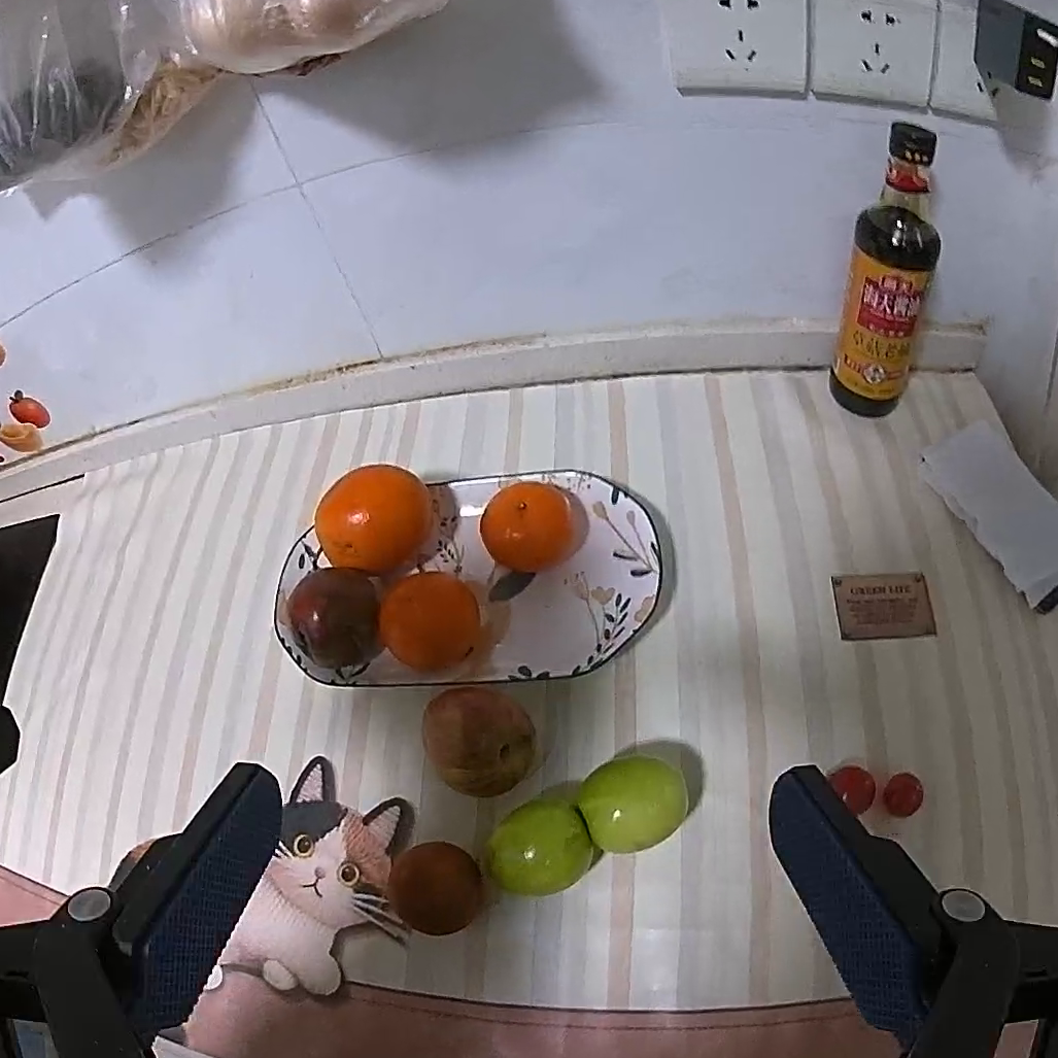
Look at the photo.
(1) If the left half of the photo were blacked out, could you still see the brown card at (874, 603)?
Solution: yes
(2) Looking from the camera, should the label 'the brown card at (874, 603) is on the left of the brown fruit at (478, 732)' be rejected?
Solution: yes
